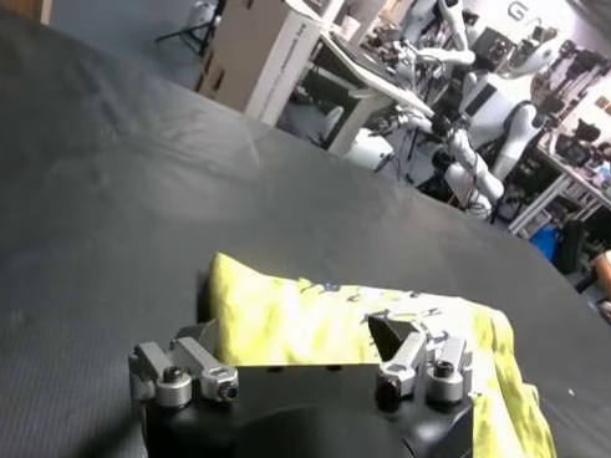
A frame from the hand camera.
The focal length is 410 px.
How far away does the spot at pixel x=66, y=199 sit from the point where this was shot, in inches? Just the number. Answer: 11.4
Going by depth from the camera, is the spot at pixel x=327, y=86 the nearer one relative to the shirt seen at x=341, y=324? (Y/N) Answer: N
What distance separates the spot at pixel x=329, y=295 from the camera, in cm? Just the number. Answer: 31.4
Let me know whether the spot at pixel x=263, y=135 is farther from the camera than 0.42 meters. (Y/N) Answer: Y
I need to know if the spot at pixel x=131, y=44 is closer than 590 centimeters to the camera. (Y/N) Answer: Y
